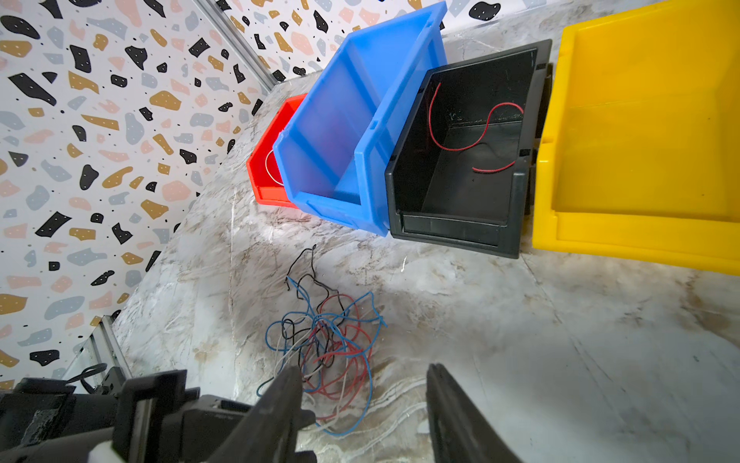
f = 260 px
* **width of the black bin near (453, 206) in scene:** 0.123 m.
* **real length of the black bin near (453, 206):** 0.184 m.
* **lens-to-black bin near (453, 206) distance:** 0.289 m.
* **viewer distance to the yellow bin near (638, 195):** 0.210 m.
